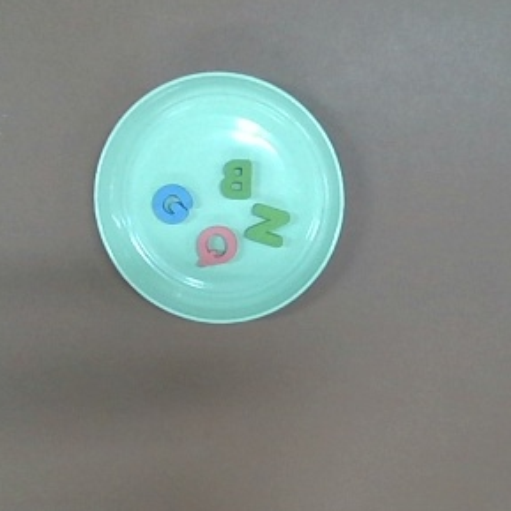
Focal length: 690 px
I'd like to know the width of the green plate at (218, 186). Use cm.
19.7 cm.
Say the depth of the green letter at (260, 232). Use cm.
56.7 cm.
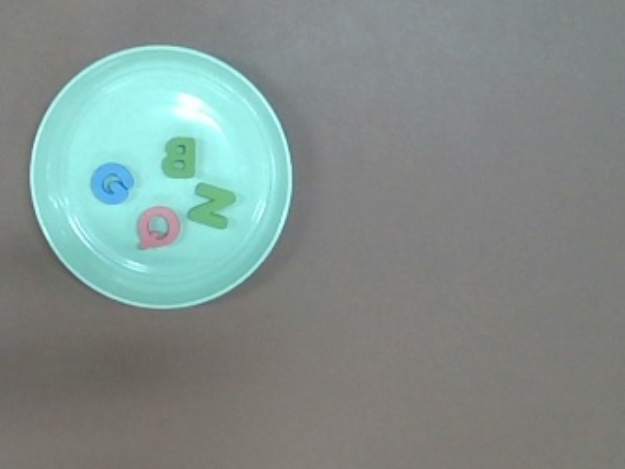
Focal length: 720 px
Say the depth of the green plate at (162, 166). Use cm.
56.3 cm.
